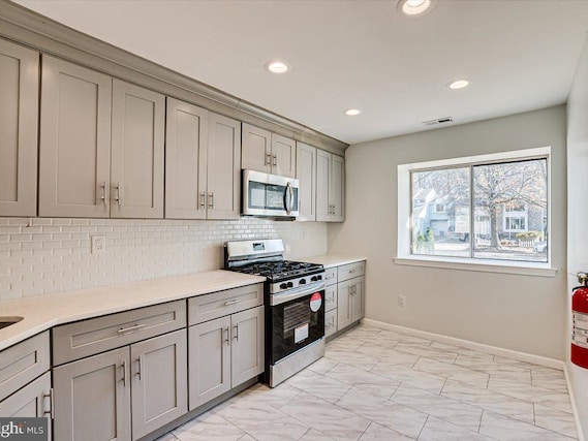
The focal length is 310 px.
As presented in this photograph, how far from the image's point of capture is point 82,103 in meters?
1.94

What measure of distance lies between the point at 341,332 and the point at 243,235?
1.76m

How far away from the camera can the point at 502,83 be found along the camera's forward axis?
235 cm

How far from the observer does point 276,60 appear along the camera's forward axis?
6.87 ft

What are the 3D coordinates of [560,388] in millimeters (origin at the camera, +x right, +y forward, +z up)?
(2251, 2503, -1420)

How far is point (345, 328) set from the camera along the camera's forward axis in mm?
3922

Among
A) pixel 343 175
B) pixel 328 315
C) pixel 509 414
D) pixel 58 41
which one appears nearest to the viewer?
pixel 58 41

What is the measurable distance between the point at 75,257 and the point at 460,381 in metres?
3.22

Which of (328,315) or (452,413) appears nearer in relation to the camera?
(452,413)

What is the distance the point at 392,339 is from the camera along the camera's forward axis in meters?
3.65

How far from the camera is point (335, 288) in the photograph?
3605mm

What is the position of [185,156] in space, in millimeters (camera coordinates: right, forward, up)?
(-853, 2481, 507)

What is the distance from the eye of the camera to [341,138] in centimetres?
404

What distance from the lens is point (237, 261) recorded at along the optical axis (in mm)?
3108

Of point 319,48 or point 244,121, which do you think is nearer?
point 319,48

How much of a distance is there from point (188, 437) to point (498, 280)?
124 inches

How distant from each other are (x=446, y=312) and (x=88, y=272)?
353 centimetres

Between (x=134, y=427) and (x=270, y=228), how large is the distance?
2.22 metres

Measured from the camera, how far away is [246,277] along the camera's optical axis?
265 cm

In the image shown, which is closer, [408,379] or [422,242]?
[408,379]

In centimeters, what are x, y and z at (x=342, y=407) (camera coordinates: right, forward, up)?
(38, 234, -143)

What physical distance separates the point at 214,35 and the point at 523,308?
11.9 feet

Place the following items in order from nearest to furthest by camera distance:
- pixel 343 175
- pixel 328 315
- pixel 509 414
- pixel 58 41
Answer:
pixel 58 41, pixel 509 414, pixel 328 315, pixel 343 175
